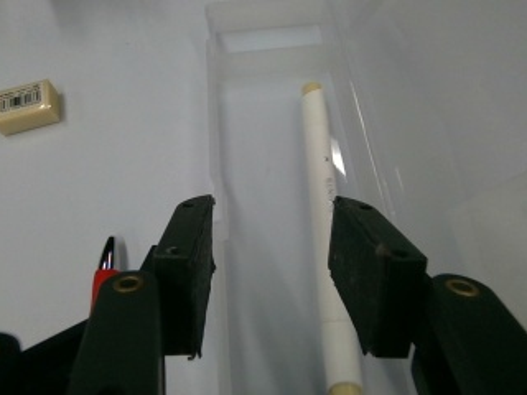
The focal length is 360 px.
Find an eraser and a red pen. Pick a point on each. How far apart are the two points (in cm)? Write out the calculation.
Eraser: pixel (25, 106), depth ≈ 19.2 cm
Red pen: pixel (109, 250), depth ≈ 15.7 cm
Difference across the image ≈ 9.3 cm
Depth difference = 19.2 − 15.7 = 3.5 cm
Distance = √(difference across the image² + depth difference²) = √(9.3² + 3.5²) = 9.9 cm
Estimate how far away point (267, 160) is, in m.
0.182
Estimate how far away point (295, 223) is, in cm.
16.6
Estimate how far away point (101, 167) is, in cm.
18.7
